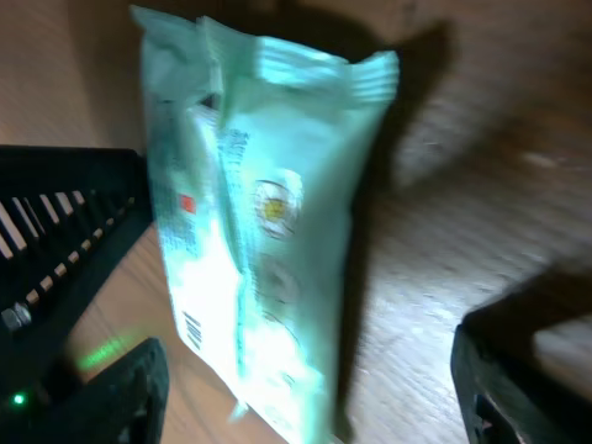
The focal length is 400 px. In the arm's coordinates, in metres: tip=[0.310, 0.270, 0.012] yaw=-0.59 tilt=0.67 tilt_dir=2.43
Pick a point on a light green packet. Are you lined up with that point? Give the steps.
Light green packet: at (257, 283)
Going straight down, the gripper lands at: (338, 334)
Offset right in the picture ≈ -0.019 m
Offset up in the picture ≈ 0.014 m
Picture right, in the arm's axes = (cos(yaw), sin(yaw)) = (cos(-0.59), sin(-0.59)) = (0.831, -0.556)
Picture up, in the arm's axes = (-sin(yaw), cos(yaw)) = (0.556, 0.831)
Move = offset right · picture right + offset up · picture up = -0.019 · (0.831, -0.556) + 0.014 · (0.556, 0.831) = (-0.008, 0.022) m
Target = tip + move = (0.310, 0.270) + (-0.008, 0.022) = (0.302, 0.292) m
Length of the move = √((-0.008)² + 0.022²) = 0.023 m
Lined up (within 0.02 m)? 0.023 ≥ 0.02, so no
